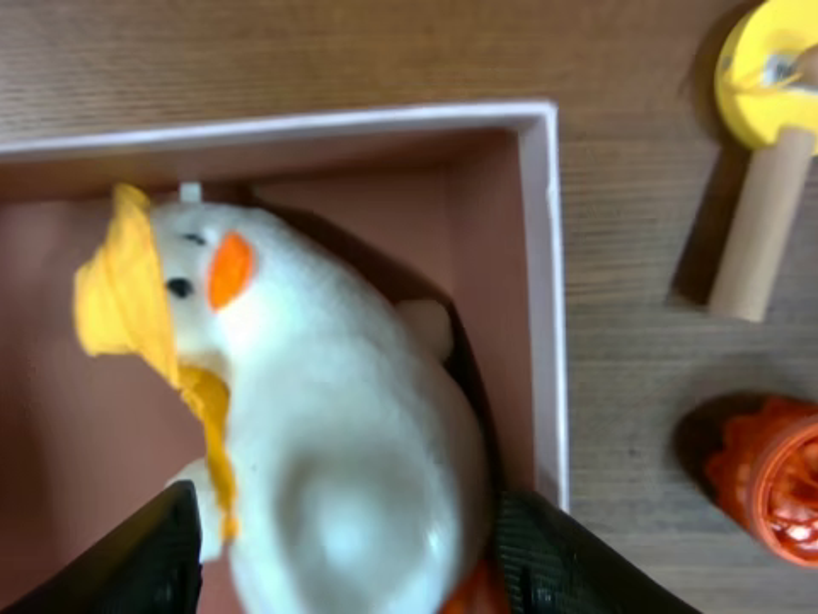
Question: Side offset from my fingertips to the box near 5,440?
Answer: Best guess: 122 millimetres left.

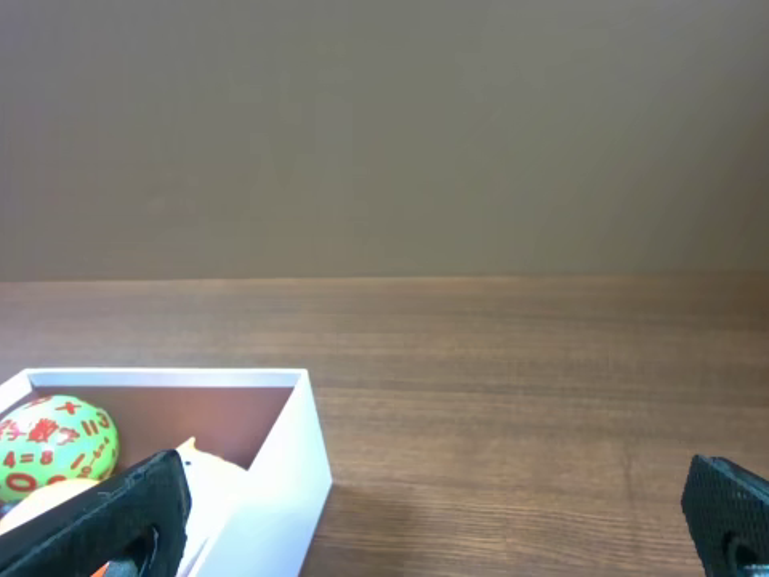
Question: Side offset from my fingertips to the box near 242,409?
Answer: Best guess: 131 millimetres left.

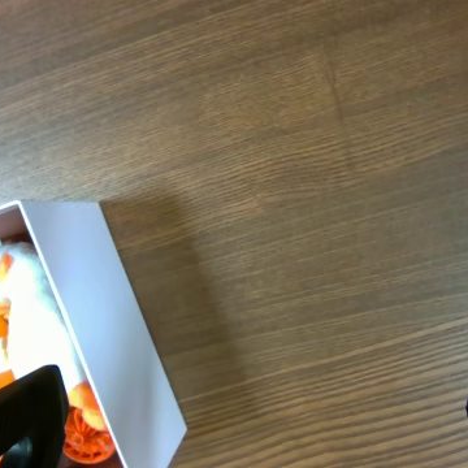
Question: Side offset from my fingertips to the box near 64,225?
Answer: Best guess: 136 millimetres left.

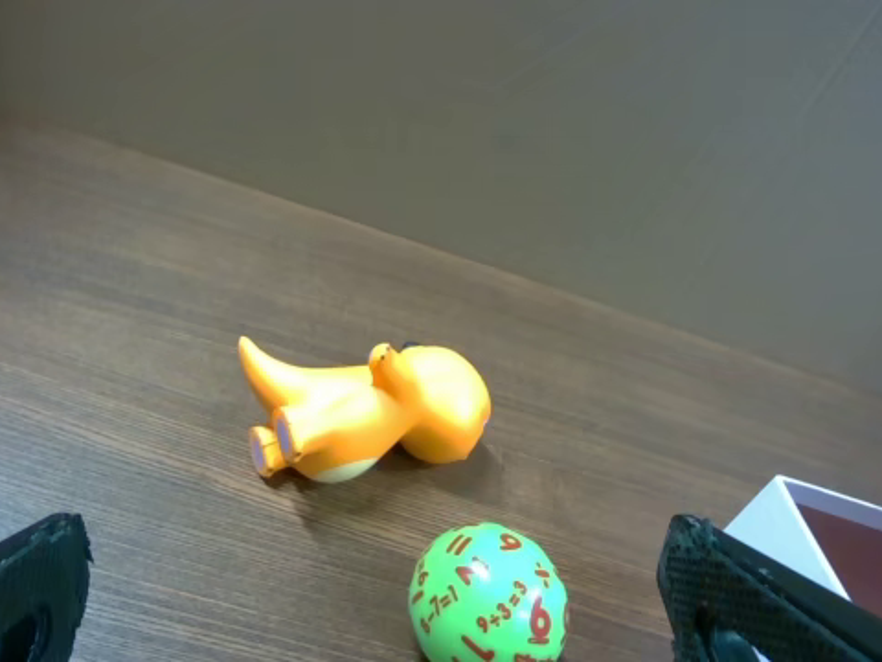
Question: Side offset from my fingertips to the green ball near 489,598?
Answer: Best guess: 42 millimetres right.

